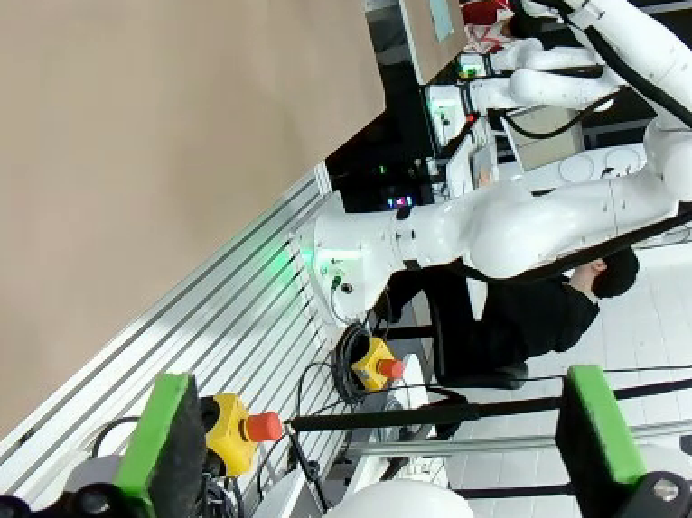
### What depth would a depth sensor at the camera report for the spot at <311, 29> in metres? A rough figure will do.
0.95 m.

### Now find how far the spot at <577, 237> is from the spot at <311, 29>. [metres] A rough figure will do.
0.53 m.

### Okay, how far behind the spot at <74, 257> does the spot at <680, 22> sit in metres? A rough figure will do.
3.15 m.

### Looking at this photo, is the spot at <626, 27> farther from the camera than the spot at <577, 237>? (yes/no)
No.

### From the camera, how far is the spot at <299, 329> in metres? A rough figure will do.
1.10 m.

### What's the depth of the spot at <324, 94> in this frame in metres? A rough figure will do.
0.97 m.

